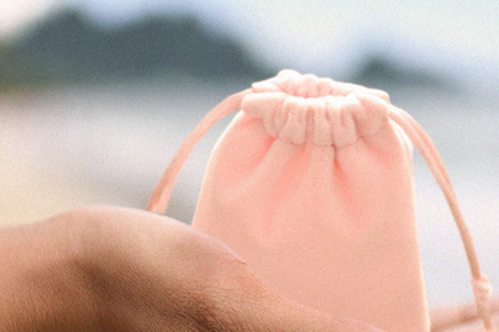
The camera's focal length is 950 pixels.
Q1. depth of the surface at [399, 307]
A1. Around 0.277 m.

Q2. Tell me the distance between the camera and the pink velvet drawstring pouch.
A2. Around 0.269 m.

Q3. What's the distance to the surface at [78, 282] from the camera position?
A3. Around 0.263 m.

